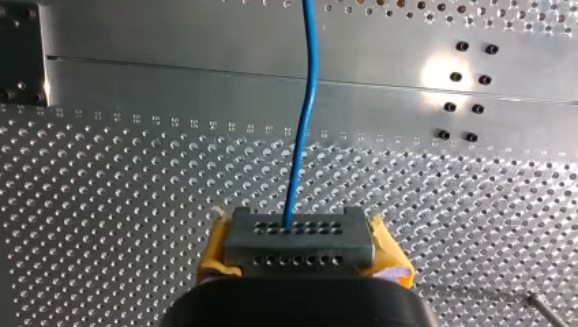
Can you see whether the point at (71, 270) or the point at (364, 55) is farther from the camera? It's the point at (71, 270).
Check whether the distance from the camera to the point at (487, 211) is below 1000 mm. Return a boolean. True
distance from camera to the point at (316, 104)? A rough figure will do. Roughly 430 mm.
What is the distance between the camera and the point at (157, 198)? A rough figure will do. It's about 464 mm away.
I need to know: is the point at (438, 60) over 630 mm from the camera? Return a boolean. False
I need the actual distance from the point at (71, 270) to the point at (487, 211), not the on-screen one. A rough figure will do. I get 490 mm.
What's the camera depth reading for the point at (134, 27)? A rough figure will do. The point at (134, 27) sits about 407 mm away.
